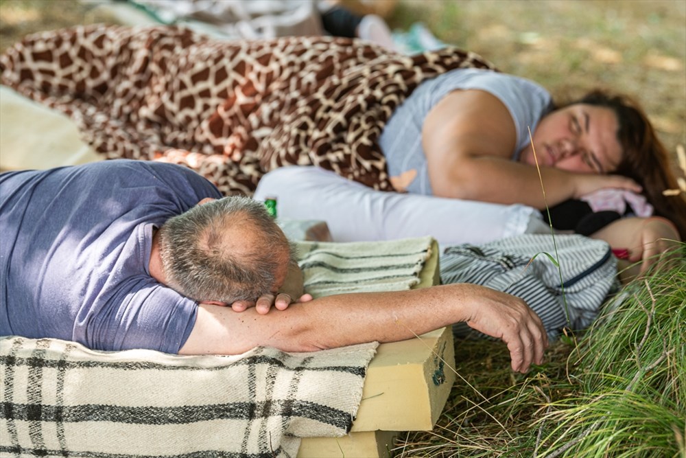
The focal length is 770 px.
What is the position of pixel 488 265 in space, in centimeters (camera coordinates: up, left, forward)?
(-11, -45, 239)

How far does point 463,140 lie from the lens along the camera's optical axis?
116 inches

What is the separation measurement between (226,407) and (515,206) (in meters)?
1.47

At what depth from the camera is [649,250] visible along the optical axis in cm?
260

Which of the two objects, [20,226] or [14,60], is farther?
[14,60]

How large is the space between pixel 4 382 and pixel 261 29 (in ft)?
11.0

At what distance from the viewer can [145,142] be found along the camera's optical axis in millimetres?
3666

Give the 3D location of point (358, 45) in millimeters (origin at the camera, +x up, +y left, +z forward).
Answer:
(881, -74, 3697)

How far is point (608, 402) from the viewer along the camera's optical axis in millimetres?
1589

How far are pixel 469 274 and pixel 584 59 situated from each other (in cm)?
367

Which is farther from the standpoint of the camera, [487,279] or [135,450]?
[487,279]

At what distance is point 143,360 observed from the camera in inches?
68.9

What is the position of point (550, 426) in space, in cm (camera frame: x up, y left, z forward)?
(-46, -48, 179)

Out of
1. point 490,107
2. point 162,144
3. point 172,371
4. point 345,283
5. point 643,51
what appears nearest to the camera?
point 172,371

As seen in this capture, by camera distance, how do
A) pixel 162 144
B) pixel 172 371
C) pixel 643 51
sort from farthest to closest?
pixel 643 51, pixel 162 144, pixel 172 371

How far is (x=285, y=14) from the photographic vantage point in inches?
190

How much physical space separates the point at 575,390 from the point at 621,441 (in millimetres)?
463

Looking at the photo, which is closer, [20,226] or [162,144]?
[20,226]

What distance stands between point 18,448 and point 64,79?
2723 mm

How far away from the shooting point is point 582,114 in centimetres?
316

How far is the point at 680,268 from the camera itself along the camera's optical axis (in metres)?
1.98

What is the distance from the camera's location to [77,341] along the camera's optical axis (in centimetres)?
184

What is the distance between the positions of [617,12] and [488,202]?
13.8 ft
